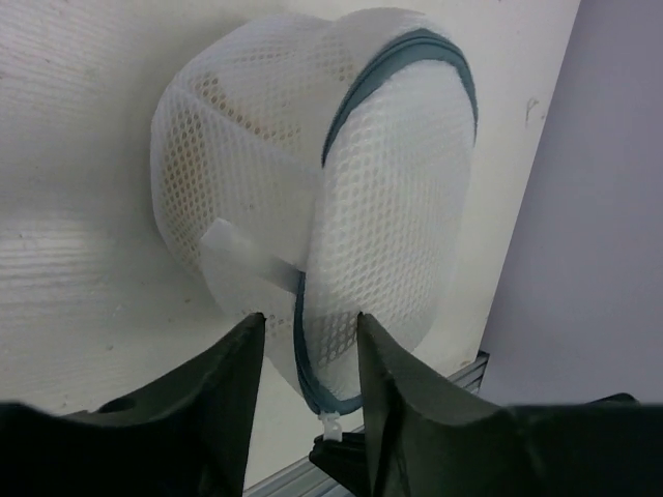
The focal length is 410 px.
Depth to the point at x=215, y=208, please.

6.6 inches

Next: the point at x=436, y=48 or the point at x=227, y=385, which is closer to the camera?

the point at x=227, y=385

Say how far the point at x=41, y=280 is from the point at x=436, y=48.

8.0 inches

whether the point at x=41, y=280 is farther from the viewer than the point at x=594, y=342
Reply YES or NO.

NO

Tell me which of the point at x=222, y=60 and the point at x=633, y=103 is more distant from the lens.

the point at x=633, y=103

Say how far the point at x=633, y=103 is from the point at x=227, y=385.

31.3 inches

